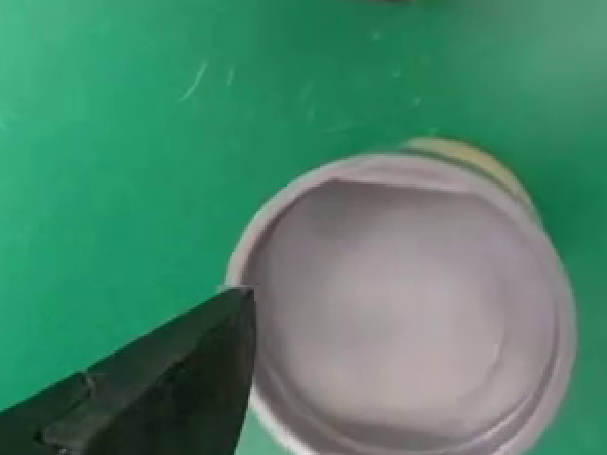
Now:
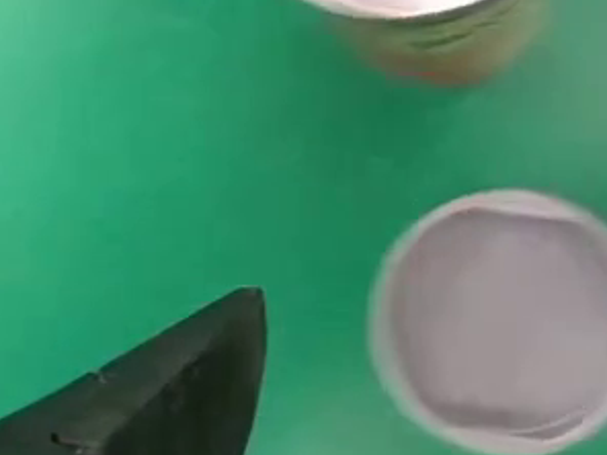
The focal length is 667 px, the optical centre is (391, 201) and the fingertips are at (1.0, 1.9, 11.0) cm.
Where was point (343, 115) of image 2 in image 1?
[261, 38]
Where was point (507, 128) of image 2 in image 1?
[468, 52]
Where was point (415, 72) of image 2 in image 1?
out of view
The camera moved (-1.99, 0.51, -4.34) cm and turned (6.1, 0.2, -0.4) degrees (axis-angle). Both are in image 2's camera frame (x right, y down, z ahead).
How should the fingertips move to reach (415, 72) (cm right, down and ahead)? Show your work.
Same point in image 1: out of view, so can't triangulate
Depth ≈ 20.0 cm
Right of the camera = (x − centre x) × depth / focal length = (415 − 391) × 20.0 / 667 = 0.7 cm
Down from the camera = (y − centre y) × depth / focal length = (72 − 201) × 20.0 / 667 = -3.9 cm
Offset = (right, down, depth) − fingertips = (0.7, -3.9, 20.0) − (1.0, 1.9, 11.0) = (-0.3, -5.8, 9.0) cm
Would closing now pinch that exact spot? no
